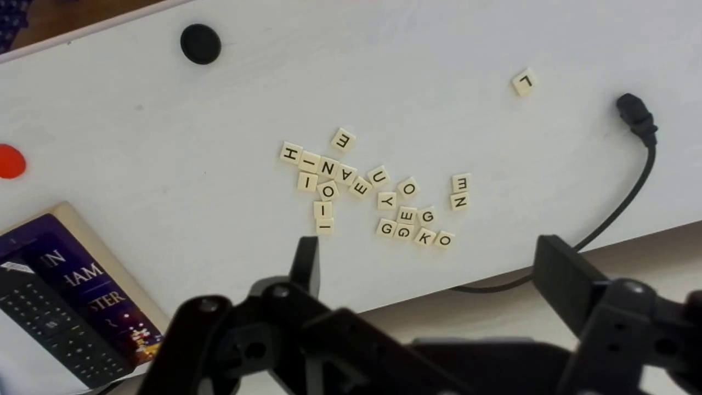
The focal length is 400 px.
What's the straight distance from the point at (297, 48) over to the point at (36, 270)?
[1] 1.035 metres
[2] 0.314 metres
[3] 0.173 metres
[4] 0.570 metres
[2]
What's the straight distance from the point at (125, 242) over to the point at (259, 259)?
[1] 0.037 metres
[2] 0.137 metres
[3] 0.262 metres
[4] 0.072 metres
[2]
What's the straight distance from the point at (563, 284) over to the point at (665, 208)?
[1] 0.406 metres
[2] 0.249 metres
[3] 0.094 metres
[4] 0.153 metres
[1]
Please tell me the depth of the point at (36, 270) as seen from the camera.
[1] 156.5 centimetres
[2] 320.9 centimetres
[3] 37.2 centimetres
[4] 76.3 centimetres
[3]
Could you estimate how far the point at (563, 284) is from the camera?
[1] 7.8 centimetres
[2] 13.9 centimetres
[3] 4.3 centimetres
[2]
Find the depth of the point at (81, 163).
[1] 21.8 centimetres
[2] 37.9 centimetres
[2]
